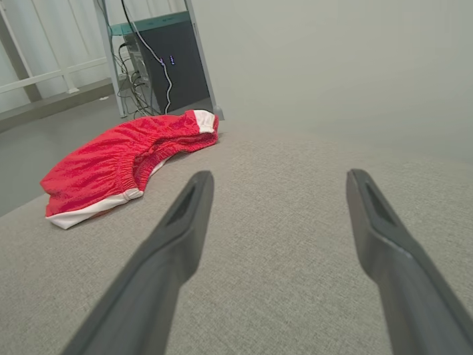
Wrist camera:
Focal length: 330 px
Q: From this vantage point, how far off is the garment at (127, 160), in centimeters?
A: 40.3 cm
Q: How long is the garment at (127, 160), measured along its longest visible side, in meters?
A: 0.246 m
